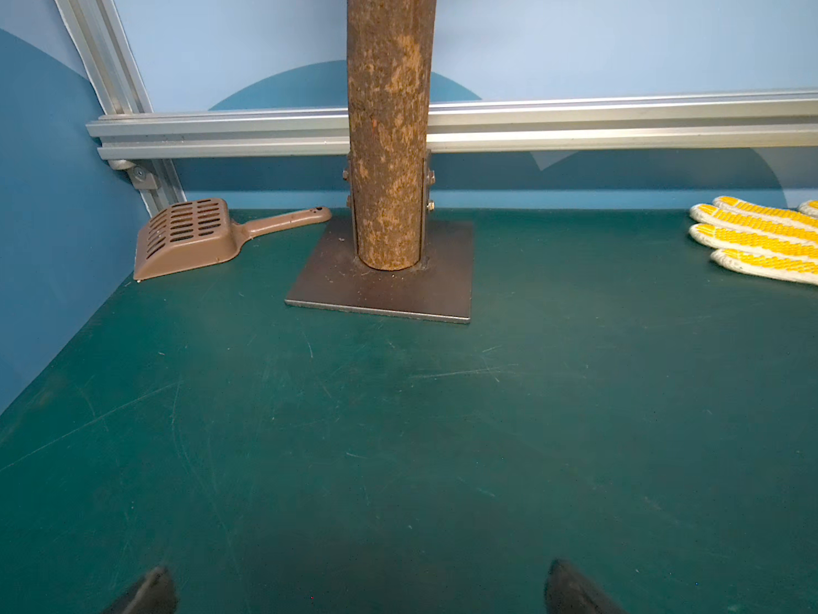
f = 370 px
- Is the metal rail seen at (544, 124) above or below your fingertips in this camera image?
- In the camera image, the metal rail seen at (544, 124) is above the fingertips.
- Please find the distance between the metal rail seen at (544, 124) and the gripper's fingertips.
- The gap is 357 millimeters.
